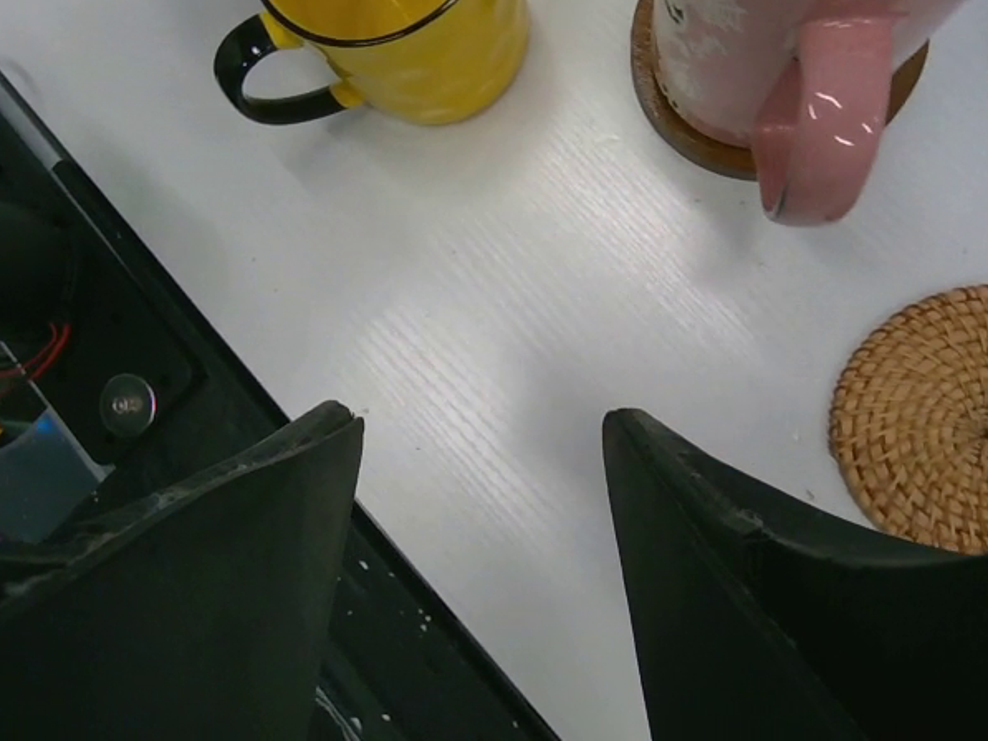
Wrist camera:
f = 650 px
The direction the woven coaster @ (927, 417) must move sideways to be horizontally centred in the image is left.
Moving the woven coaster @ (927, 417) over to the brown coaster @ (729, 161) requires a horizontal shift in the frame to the left.
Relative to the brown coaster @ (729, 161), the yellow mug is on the left in the image.
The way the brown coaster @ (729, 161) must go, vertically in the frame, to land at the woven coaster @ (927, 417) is down.
